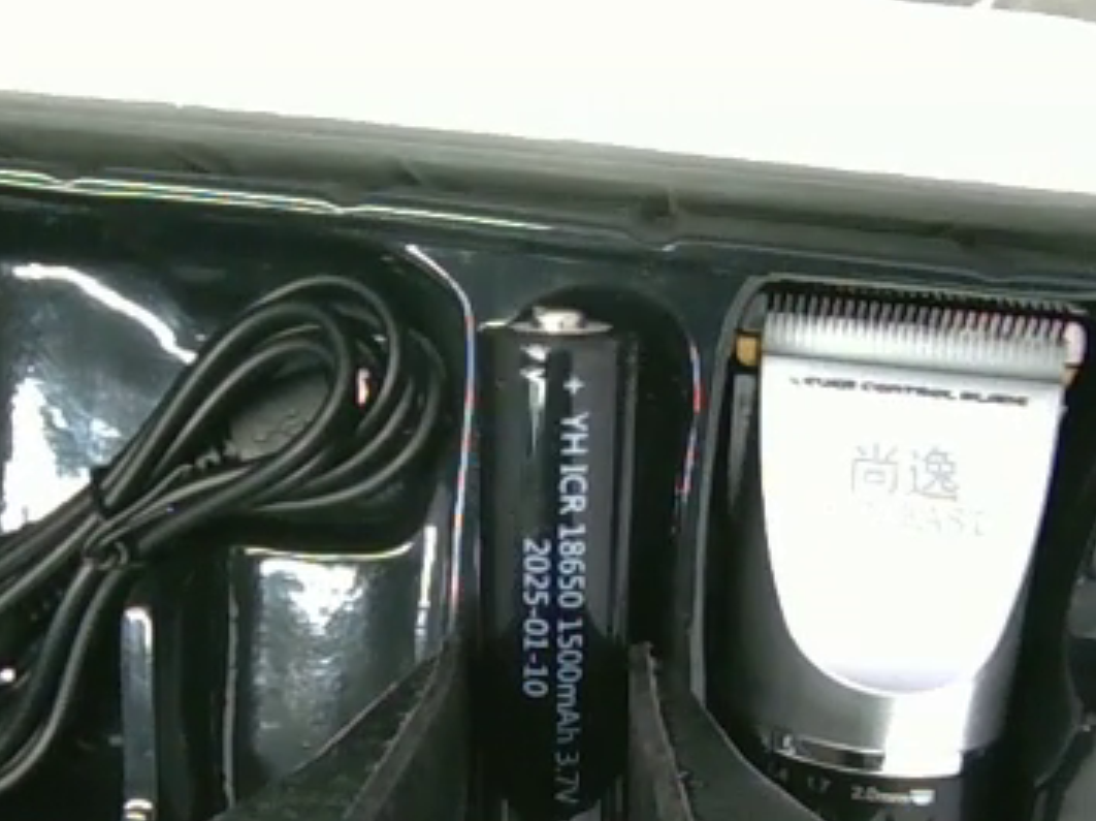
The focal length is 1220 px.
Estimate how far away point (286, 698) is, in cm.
18.8
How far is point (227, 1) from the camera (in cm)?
12.8
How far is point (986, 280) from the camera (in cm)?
14.3
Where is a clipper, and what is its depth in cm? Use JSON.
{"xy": [896, 463], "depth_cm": 15.4}
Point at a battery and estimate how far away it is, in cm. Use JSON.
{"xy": [558, 370], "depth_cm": 13.3}
